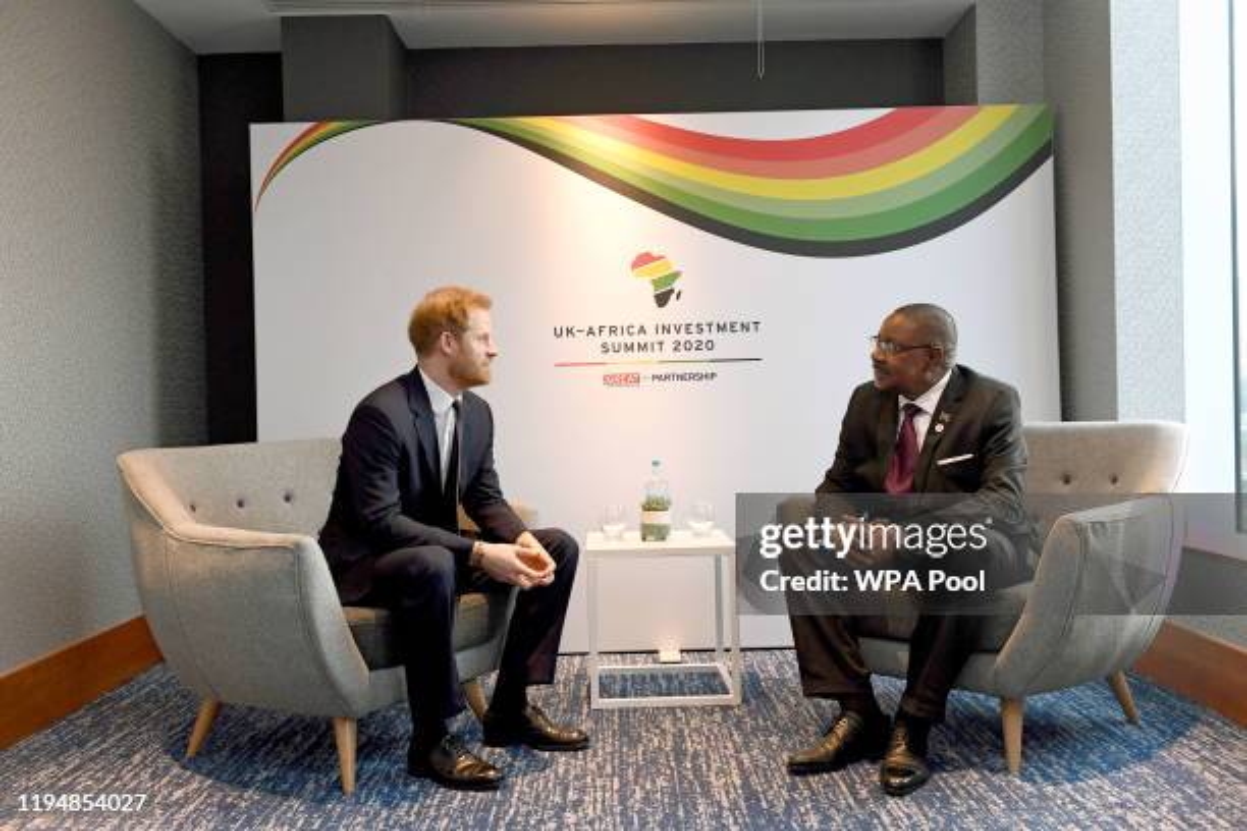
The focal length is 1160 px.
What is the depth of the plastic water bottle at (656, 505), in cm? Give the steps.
Opposite edges: (657, 459), (655, 541)
Physical size ≈ 27.4 cm
Size in the image = sqrt((657 - 655)^2 + (541 - 459)^2) = 82 px
Depth = focal length * physical size / size in the image = 1160 * 27.4 / 82 = 387.6 cm
